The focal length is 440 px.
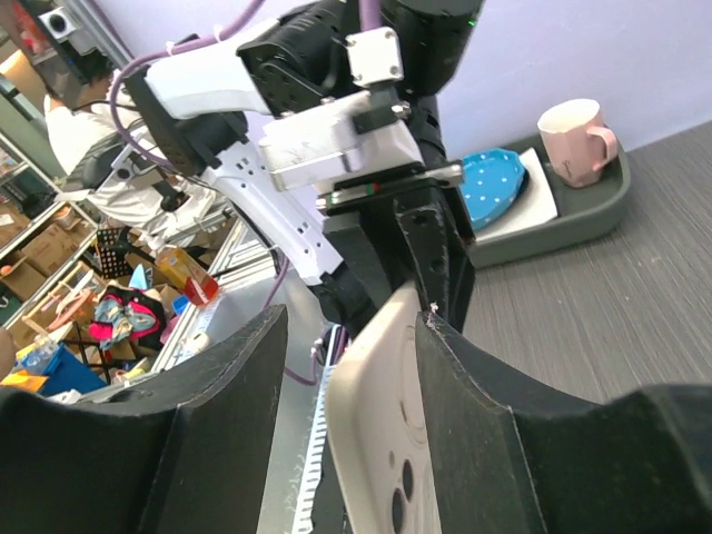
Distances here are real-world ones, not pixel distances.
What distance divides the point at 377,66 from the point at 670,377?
16.61 inches

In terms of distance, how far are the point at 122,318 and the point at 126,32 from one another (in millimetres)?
2306

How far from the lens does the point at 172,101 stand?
0.427 metres

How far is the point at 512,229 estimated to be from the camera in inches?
24.42

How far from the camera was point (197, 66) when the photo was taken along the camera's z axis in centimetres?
38.3

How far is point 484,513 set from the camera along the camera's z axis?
0.245 ft

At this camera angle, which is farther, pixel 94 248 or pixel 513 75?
pixel 94 248

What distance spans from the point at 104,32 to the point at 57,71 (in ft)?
0.352

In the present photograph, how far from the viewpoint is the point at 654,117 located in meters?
0.698

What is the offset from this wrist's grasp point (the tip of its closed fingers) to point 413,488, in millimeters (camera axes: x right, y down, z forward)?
(26, 73, 28)

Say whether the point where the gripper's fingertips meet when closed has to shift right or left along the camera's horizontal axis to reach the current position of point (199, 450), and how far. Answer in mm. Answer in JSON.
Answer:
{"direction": "left", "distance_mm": 22}

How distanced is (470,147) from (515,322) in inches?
14.36

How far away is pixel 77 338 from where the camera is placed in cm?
266.4

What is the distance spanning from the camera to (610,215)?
54.5cm

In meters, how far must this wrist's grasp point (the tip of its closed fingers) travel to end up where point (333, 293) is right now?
0.412

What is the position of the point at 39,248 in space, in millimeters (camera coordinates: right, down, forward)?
(-2599, -146, 3520)

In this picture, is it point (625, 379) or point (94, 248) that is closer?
point (625, 379)

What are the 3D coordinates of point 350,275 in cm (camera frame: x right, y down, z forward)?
(-0.9, 1.1, 56.4)

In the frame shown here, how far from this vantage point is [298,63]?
0.274m

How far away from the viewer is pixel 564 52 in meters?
0.657

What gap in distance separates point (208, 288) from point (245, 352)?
38.01 inches

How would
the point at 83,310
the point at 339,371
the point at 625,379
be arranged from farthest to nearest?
1. the point at 83,310
2. the point at 625,379
3. the point at 339,371

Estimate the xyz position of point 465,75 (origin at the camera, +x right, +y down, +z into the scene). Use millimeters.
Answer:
(174, -309, 700)

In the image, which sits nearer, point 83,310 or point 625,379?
point 625,379

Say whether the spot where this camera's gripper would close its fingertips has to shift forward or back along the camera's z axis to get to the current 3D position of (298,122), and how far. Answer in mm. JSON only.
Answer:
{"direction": "forward", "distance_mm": 26}

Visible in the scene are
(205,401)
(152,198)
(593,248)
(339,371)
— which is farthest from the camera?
(152,198)

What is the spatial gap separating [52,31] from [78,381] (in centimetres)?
222.6
